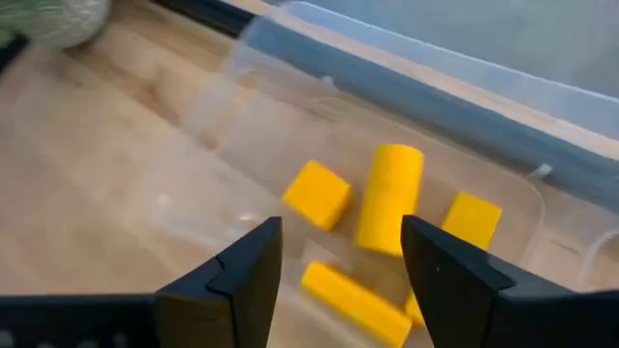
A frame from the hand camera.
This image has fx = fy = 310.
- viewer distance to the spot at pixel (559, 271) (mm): 177
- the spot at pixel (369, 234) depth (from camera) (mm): 175
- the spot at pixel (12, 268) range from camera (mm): 265
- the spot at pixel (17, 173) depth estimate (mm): 298
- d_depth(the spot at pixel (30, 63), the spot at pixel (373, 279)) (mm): 147
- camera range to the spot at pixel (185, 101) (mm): 280
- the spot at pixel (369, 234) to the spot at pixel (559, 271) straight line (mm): 111
